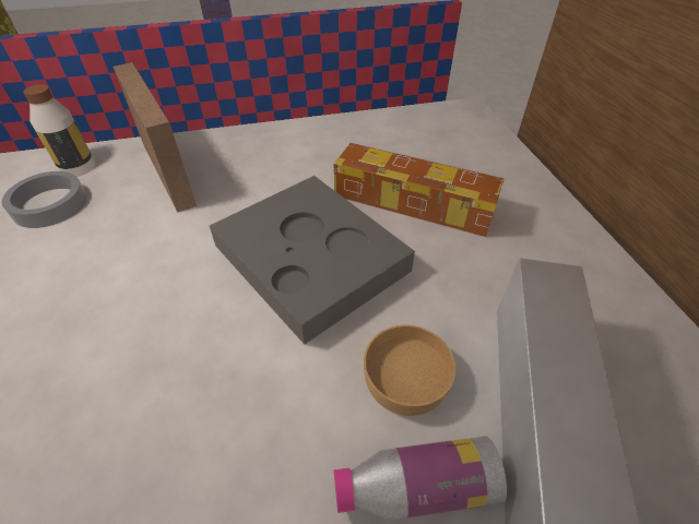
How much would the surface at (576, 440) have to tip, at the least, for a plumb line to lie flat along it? around 90 deg
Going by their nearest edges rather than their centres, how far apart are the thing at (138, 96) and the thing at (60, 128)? around 7.7 cm
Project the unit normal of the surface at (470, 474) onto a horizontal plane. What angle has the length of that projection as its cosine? around 71 deg
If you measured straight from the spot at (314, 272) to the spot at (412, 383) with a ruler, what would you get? around 15.7 cm
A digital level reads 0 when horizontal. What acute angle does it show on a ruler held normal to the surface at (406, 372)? around 90 deg
